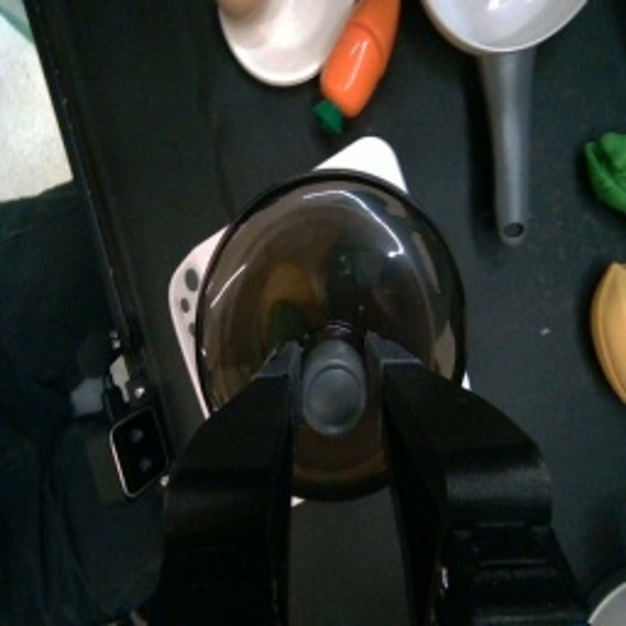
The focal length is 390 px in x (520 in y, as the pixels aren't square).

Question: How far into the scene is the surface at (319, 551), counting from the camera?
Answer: 34 centimetres.

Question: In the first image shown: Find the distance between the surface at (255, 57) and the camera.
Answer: 30 centimetres.

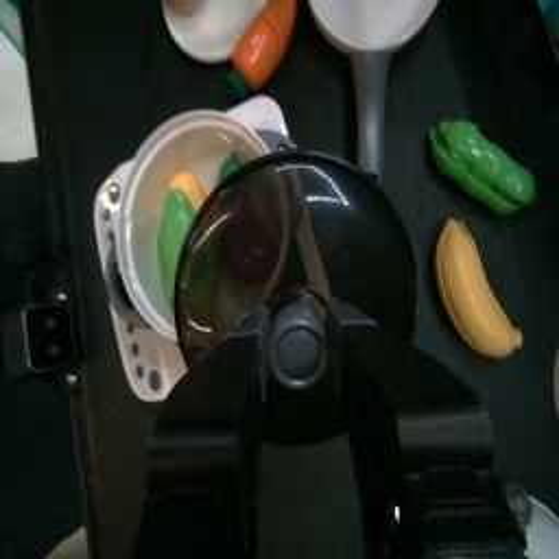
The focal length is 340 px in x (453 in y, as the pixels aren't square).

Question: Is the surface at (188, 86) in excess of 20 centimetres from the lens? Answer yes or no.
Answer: Yes.

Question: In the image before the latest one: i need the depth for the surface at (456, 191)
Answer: 29 centimetres.

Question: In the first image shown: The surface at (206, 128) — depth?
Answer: 32 centimetres.

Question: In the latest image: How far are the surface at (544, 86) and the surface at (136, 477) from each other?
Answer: 48 centimetres.

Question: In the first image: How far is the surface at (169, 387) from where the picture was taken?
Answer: 35 centimetres.

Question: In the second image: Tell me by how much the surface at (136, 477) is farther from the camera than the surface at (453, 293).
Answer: 5 centimetres.

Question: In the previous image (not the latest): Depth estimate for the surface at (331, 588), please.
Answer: 34 centimetres.

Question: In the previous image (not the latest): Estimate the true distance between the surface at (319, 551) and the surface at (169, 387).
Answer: 17 centimetres.

